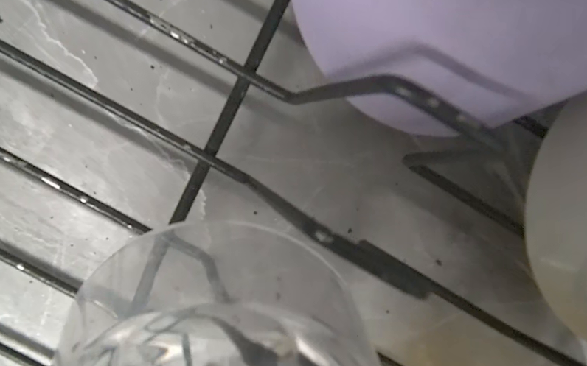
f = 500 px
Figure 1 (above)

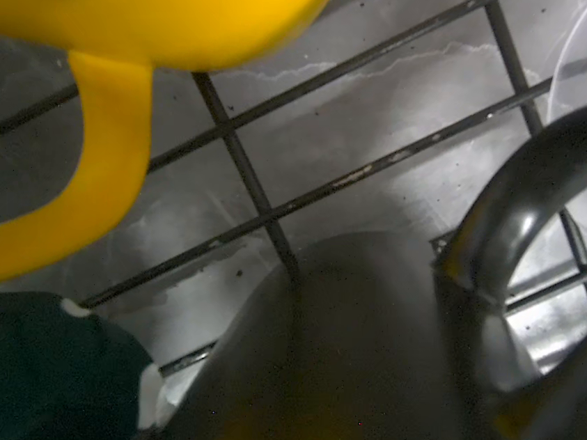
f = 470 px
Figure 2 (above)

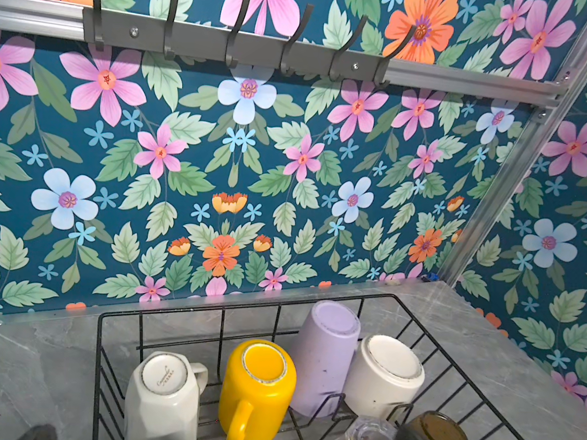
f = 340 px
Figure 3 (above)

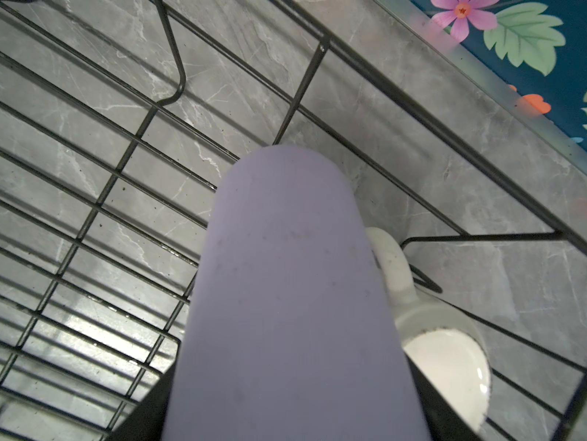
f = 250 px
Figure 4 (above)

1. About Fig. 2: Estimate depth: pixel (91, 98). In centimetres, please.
I'd estimate 10.4 centimetres.
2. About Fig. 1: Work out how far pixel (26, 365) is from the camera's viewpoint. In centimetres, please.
Estimated at 15.6 centimetres.
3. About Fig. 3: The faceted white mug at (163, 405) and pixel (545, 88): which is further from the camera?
Pixel (545, 88) is deeper.
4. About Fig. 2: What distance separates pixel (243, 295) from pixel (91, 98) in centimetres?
roughly 7.8 centimetres
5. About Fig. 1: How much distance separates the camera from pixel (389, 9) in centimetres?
Its depth is about 10.0 centimetres.
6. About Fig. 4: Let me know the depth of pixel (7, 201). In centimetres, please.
Roughly 17.0 centimetres.
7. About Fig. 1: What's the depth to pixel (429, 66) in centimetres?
The depth is 10.3 centimetres.
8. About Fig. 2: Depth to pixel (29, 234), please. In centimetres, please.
The depth is 9.3 centimetres.
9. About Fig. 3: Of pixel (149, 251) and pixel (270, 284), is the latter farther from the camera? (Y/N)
Y.
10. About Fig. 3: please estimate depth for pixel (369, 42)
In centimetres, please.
Approximately 54.9 centimetres.
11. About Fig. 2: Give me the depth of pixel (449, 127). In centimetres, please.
The depth is 13.8 centimetres.
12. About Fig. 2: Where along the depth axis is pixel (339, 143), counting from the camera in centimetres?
I'd say 14.8 centimetres.
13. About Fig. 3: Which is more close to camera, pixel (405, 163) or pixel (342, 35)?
I'd say pixel (342, 35).
